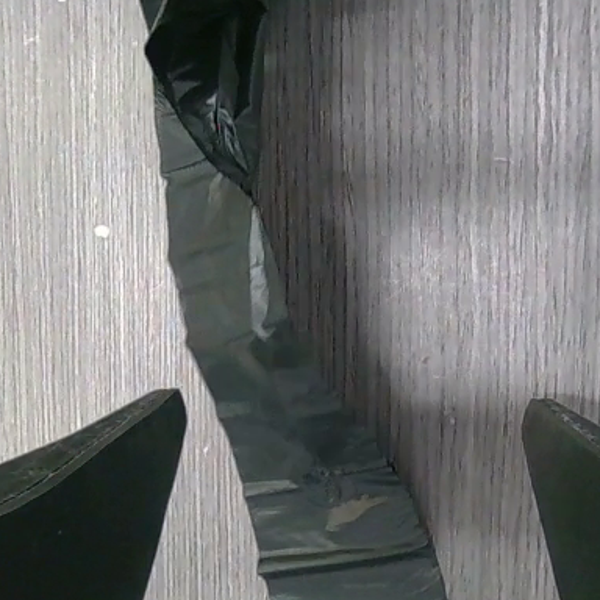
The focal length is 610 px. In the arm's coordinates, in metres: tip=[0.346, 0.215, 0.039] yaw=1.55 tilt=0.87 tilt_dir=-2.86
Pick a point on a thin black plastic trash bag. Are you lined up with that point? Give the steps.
Thin black plastic trash bag: pixel (349, 564)
Spot straight below the gripper: (381, 400)
Error right in the image ~ -0.009 m
Error up in the image ~ -0.049 m
Image right, in the arm's axes = (cos(yaw), sin(yaw)) = (cos(1.55), sin(1.55)) = (0.021, 1.000)
Image up, in the arm's axes = (-sin(yaw), cos(yaw)) = (-1.000, 0.021)
Move = error right * image right + error up * image up = -0.009 * (0.021, 1.000) + (-0.049) * (-1.000, 0.021) = (0.049, -0.010) m
Target = tip + move = (0.346, 0.215) + (0.049, -0.010) = (0.395, 0.205) m
Length of the move = sqrt(0.049**2 + (-0.010)**2) = 0.050 m
Lined up (within 0.02 m)? 0.050 >= 0.02, so no
